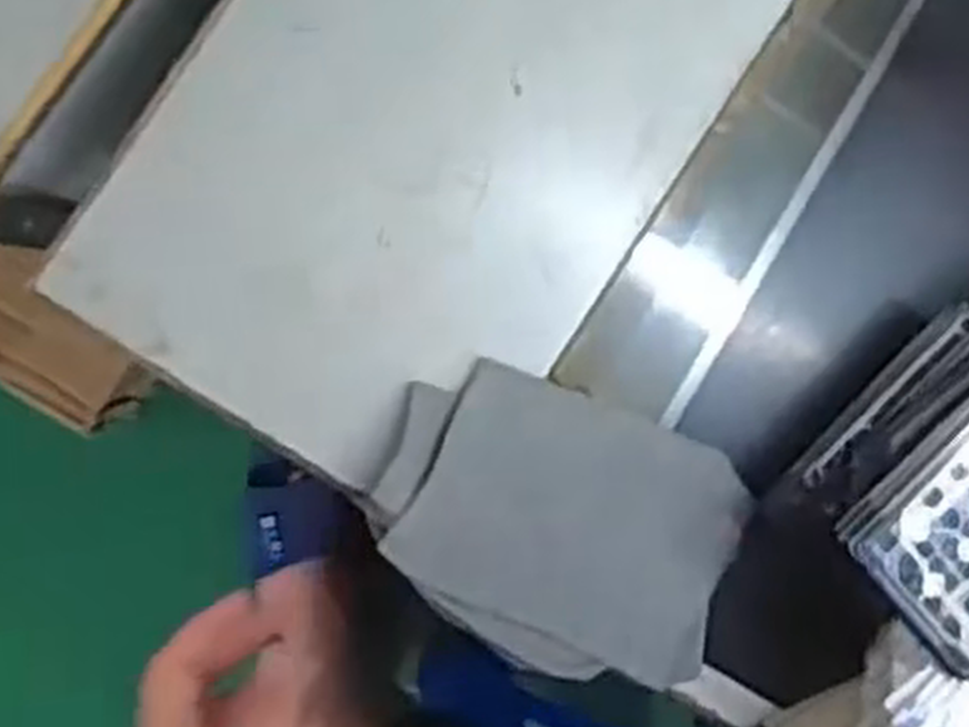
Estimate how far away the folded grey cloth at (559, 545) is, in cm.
54.4
